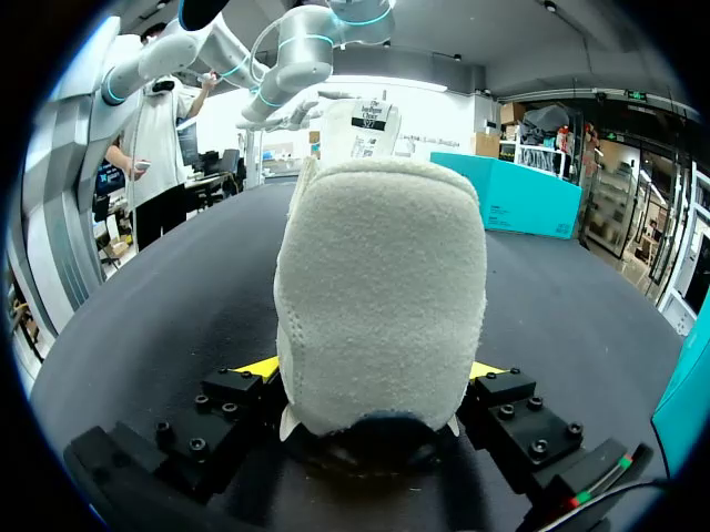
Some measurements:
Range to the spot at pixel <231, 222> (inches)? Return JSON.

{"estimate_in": 15.7}

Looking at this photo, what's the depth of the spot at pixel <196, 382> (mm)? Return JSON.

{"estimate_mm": 108}

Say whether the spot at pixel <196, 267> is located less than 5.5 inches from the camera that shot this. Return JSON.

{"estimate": false}

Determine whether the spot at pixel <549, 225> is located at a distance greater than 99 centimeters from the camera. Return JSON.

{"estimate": false}

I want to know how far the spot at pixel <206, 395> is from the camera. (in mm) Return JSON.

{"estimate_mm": 62}

